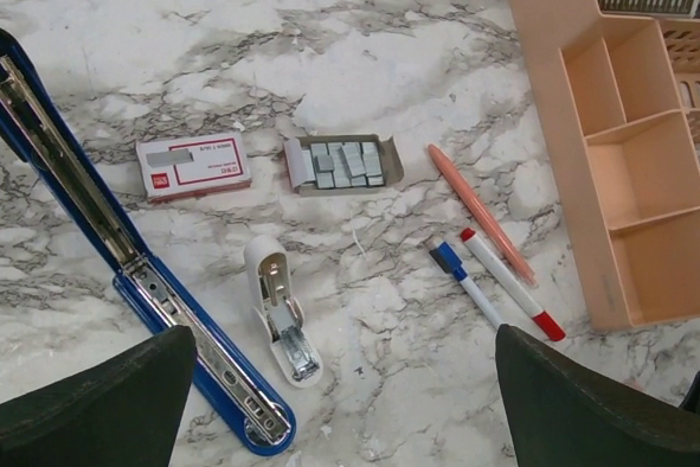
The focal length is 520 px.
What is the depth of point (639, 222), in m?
0.415
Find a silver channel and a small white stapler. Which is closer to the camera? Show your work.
Silver channel: at (6, 84), depth ≈ 21.1 cm
Small white stapler: at (274, 304), depth ≈ 32.8 cm
Comparison: 21.1 < 32.8
Closer to the camera: silver channel
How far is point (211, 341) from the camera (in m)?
0.308
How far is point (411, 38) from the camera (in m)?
0.434
